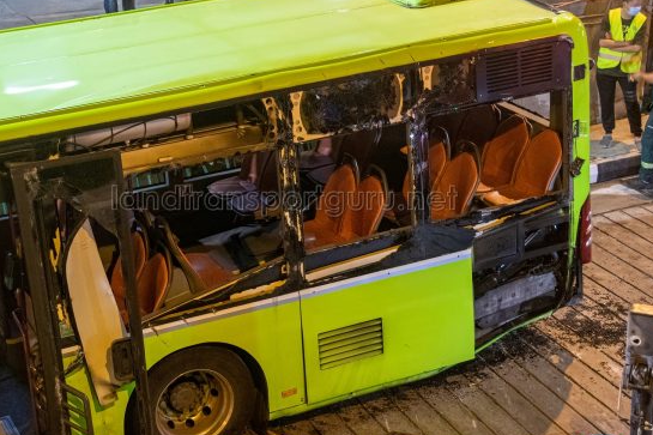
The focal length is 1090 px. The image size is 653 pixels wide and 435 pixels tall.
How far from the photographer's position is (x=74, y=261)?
19.4 feet

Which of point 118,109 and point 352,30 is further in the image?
point 352,30

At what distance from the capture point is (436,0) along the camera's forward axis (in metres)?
7.51

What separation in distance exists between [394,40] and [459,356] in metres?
2.21

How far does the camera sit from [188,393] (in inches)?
268

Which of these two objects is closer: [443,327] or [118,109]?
[118,109]

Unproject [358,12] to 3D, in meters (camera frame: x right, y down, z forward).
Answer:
(0.22, -1.39, 7.41)

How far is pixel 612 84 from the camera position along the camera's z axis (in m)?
11.5

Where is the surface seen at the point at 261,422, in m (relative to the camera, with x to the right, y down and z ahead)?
(-0.42, 1.32, 7.02)

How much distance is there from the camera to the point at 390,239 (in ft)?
22.7

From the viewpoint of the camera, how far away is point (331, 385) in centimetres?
702

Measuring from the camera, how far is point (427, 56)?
6689 millimetres

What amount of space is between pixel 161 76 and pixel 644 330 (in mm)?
2993

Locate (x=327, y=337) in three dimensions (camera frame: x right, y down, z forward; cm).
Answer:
(1, 75, 689)

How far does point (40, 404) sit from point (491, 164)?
11.9ft

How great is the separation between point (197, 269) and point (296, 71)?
1508 mm

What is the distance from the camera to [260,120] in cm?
631

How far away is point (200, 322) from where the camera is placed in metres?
6.46

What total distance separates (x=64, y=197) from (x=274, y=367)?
1808 millimetres

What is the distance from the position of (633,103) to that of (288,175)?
6.37 metres
